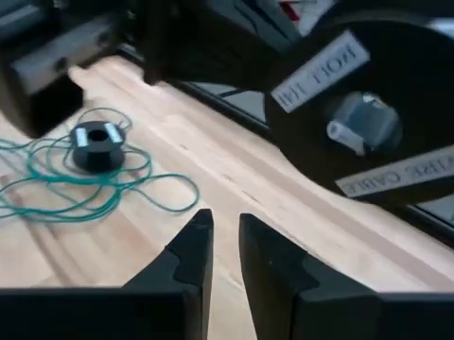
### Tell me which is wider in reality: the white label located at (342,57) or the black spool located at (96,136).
The black spool.

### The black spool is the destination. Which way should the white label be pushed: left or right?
Left.

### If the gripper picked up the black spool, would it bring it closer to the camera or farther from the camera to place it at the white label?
Closer.

